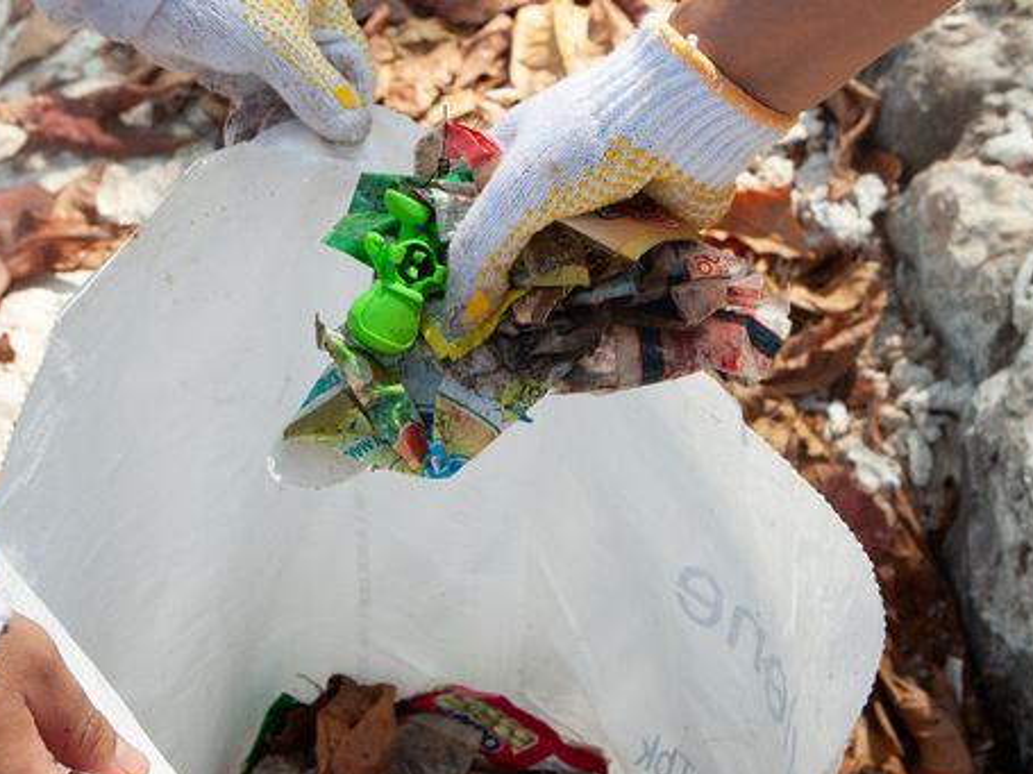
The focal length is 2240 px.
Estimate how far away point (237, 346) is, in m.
1.259
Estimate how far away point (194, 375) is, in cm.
124.4
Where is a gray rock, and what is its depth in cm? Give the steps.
Pixel: (968, 257)
Edge pixels: (966, 377), (968, 160)
Size in pixels = √((968 - 966)² + (377 - 160)²) = 217 px
True size ≈ 16.3 cm
Distance from the camera = focal length × true size / size in pixels = 2240 × 16.3 / 217 = 168.3 cm
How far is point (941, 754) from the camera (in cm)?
147.4
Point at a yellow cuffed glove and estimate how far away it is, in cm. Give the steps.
Pixel: (605, 157)
Edge pixels: (437, 321), (727, 80)
Size in pixels = √((727 - 437)² + (321 - 80)²) = 377 px
True size ≈ 18.2 cm
Distance from the camera = focal length × true size / size in pixels = 2240 × 18.2 / 377 = 108.1 cm
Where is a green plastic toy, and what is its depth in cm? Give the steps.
Pixel: (398, 280)
Edge pixels: (380, 352), (418, 200)
Size in pixels = √((418 - 380)² + (352 - 200)²) = 157 px
True size ≈ 7.8 cm
Distance from the camera = focal length × true size / size in pixels = 2240 × 7.8 / 157 = 111.3 cm
